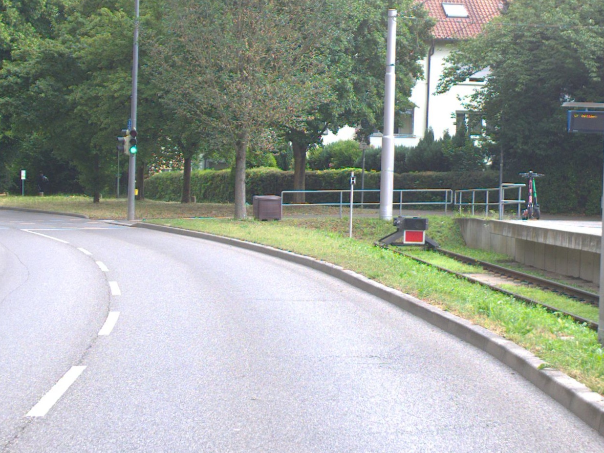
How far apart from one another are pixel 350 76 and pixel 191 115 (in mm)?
10144

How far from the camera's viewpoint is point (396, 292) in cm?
2200

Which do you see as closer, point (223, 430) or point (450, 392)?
point (223, 430)

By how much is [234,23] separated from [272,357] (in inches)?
1284

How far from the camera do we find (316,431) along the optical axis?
10388 mm

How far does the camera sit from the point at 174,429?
10.5 m

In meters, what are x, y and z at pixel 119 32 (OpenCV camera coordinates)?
(-6.88, -7.26, 62.99)

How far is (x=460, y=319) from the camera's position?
1743 cm

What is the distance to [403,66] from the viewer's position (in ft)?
175

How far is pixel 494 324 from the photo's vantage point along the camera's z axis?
17097 mm

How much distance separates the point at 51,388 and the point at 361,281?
42.9 feet

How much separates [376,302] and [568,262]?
18.1m

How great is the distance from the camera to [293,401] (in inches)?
466

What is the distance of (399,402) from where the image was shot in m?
11.8

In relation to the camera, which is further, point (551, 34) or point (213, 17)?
point (551, 34)

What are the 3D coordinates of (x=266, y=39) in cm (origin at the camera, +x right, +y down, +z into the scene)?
(-106, -549, 4944)

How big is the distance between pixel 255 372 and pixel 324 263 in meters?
15.8

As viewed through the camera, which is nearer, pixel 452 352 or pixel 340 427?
pixel 340 427

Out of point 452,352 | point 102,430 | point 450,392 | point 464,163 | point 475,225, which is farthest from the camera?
point 464,163

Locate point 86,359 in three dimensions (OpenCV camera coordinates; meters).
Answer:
(-1.85, 1.14, 14.46)

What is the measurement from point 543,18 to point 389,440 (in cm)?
5011

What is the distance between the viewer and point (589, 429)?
1054 centimetres

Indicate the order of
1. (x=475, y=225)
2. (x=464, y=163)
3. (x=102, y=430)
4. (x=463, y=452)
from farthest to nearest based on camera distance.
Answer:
(x=464, y=163)
(x=475, y=225)
(x=102, y=430)
(x=463, y=452)
